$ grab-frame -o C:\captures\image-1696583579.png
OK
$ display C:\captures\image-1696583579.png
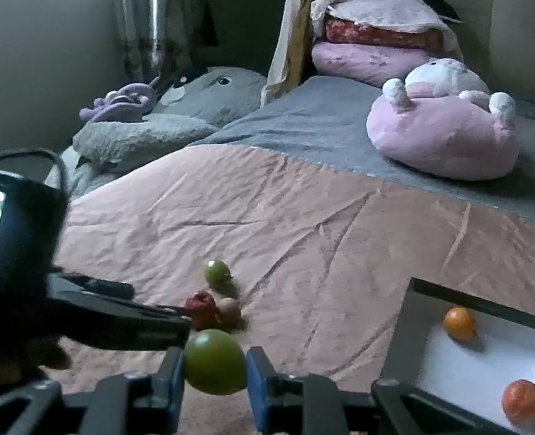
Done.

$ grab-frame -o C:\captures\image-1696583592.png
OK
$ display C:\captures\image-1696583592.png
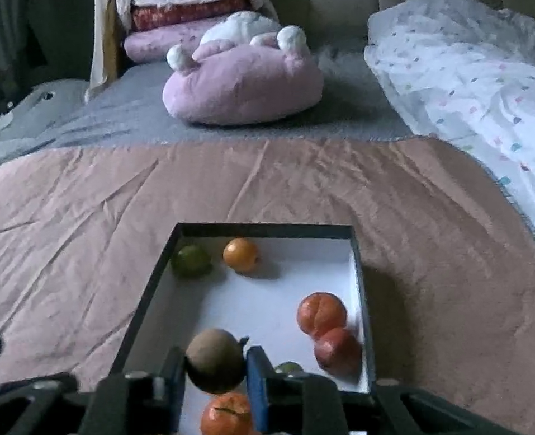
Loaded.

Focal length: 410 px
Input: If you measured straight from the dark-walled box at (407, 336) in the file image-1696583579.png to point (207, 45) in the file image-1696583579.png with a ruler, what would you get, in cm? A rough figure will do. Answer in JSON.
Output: {"estimate_cm": 192}
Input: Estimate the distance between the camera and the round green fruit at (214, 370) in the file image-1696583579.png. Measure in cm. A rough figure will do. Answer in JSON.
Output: {"estimate_cm": 13}
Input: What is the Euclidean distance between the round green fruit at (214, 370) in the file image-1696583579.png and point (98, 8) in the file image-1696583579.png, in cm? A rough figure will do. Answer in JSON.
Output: {"estimate_cm": 168}
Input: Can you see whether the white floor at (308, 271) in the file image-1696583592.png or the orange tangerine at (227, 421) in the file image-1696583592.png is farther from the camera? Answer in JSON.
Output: {"estimate": "white floor"}
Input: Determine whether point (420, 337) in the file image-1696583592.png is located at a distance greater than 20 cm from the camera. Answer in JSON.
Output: {"estimate": true}
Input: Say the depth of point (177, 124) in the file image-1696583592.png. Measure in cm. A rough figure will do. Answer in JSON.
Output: {"estimate_cm": 79}
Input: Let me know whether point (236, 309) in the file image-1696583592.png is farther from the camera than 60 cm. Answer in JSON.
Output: {"estimate": false}
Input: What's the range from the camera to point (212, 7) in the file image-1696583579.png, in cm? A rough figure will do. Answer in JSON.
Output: {"estimate_cm": 193}
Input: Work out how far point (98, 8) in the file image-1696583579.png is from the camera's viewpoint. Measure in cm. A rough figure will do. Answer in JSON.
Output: {"estimate_cm": 141}
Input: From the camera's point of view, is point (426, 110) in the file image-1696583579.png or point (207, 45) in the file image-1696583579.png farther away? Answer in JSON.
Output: {"estimate": "point (207, 45) in the file image-1696583579.png"}
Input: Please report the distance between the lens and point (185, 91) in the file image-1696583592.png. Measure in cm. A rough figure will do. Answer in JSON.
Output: {"estimate_cm": 72}
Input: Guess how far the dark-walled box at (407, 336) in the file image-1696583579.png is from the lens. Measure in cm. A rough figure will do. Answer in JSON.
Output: {"estimate_cm": 40}
